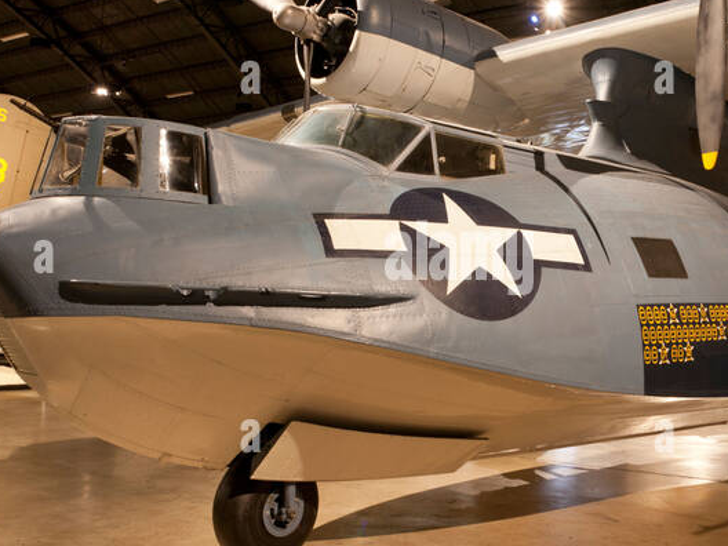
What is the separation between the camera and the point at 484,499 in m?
6.23

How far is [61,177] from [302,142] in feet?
3.64

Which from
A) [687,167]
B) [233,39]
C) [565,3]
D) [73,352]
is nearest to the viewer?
[73,352]

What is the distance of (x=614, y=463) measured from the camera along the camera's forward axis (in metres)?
7.75

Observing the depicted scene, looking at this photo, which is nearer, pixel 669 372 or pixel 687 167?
pixel 669 372

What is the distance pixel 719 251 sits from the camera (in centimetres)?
464

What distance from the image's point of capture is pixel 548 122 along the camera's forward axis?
363 inches

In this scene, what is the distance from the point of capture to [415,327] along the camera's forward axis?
3.23m

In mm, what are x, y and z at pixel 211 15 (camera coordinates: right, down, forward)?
(-4199, -7318, 23888)

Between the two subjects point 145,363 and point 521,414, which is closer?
point 145,363

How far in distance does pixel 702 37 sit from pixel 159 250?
3170 mm

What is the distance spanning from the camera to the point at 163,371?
310 centimetres

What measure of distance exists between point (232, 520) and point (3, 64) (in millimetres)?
29843

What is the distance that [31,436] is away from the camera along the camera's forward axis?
31.6 ft

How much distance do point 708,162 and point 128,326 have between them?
3.16 metres

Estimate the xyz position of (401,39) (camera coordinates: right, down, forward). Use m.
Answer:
(0.40, -2.16, 7.49)

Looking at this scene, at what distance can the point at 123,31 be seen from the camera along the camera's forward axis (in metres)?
26.9

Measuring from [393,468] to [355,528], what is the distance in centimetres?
199

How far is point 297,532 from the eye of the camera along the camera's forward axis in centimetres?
460

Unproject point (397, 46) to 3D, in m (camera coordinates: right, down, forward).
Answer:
(0.36, -2.09, 7.47)

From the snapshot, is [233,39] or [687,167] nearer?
[687,167]

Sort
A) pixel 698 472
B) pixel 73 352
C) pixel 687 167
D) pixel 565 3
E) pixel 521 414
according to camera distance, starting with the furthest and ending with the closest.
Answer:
1. pixel 565 3
2. pixel 698 472
3. pixel 687 167
4. pixel 521 414
5. pixel 73 352

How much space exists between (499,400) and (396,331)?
2.18 ft
